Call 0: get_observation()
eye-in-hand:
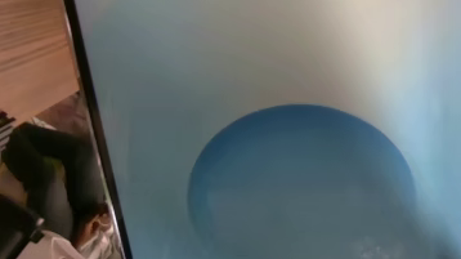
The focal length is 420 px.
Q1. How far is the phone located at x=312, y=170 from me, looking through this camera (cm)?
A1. 7.2

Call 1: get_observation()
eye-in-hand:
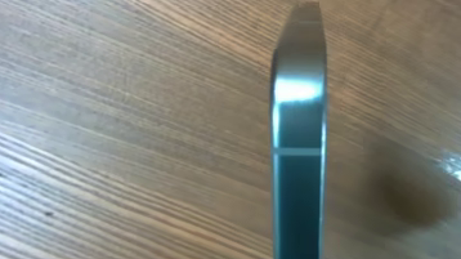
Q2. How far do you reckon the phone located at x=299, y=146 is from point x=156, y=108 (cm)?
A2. 25.9

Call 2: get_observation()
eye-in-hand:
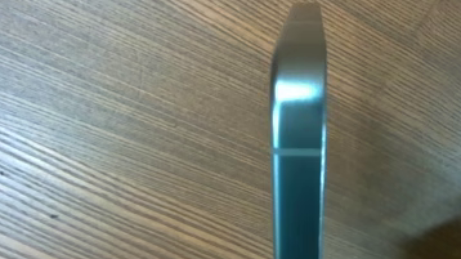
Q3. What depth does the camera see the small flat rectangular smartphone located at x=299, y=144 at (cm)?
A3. 6.2

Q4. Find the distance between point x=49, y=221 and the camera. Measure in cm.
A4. 31.5

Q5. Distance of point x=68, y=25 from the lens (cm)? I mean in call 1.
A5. 29.9

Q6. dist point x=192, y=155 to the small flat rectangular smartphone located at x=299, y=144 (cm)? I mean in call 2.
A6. 23.5

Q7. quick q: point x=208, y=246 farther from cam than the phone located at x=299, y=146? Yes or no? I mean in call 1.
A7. Yes.

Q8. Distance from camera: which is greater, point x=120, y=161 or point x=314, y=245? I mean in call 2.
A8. point x=120, y=161

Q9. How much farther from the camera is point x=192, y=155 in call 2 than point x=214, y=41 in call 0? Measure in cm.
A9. 22.6

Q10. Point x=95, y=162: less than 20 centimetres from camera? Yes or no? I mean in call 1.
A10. No.

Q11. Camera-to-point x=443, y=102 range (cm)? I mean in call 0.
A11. 6.3

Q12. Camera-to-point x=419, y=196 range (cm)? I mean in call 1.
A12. 33.0

